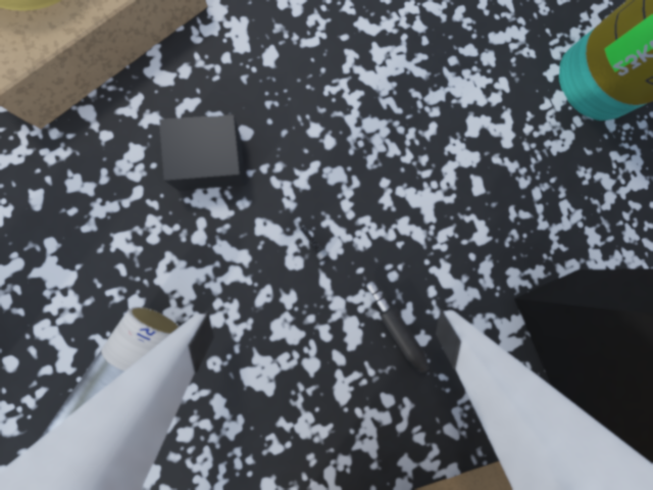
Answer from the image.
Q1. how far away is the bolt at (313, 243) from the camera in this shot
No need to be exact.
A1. 5 inches

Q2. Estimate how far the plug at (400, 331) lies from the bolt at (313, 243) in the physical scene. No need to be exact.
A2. 2 inches

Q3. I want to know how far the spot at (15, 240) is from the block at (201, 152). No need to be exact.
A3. 3 inches

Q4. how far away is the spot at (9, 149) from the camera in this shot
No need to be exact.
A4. 5 inches

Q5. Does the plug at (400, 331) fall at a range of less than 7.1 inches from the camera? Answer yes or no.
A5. yes

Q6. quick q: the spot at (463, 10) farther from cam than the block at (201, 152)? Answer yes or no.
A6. yes

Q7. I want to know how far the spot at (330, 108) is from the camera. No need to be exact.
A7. 6 inches

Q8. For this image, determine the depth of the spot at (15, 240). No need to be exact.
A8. 5 inches

